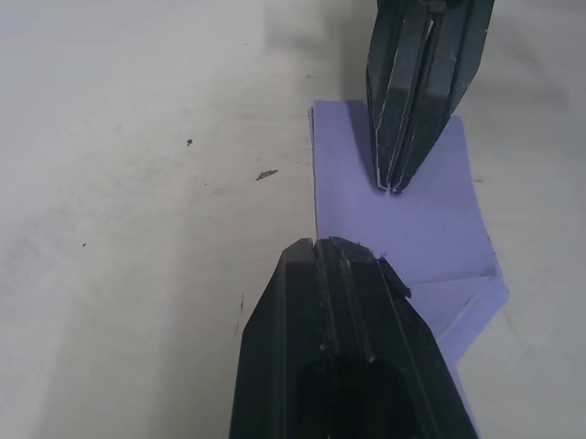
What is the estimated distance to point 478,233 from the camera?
92mm

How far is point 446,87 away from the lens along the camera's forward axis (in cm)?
9.2

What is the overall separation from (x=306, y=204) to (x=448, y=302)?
0.142 ft

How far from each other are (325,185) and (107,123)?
0.079m

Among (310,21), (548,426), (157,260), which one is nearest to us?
(548,426)

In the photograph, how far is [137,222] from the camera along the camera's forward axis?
0.329 feet

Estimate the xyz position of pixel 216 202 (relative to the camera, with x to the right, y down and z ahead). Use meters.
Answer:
(-0.022, -0.005, 0.102)

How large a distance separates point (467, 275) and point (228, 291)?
0.184 ft

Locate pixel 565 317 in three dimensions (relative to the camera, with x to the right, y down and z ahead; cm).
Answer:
(6.2, 2.2, 8.1)

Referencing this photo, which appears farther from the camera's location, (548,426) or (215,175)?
(215,175)

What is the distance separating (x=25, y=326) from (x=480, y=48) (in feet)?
0.440

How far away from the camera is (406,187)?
0.099 meters

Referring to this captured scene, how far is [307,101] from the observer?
12.1cm

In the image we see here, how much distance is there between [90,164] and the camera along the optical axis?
0.113m

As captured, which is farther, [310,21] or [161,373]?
[310,21]

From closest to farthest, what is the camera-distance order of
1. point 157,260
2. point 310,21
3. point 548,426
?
point 548,426, point 157,260, point 310,21

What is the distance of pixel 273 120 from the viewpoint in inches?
4.64

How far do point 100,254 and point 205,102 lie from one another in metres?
0.061

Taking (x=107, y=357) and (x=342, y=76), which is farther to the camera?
(x=342, y=76)

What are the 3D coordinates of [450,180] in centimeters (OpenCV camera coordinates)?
(4.4, -1.1, 10.1)

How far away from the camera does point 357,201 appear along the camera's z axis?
101 millimetres

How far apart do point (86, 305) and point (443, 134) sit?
0.110 metres

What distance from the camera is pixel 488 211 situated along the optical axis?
3.77 inches
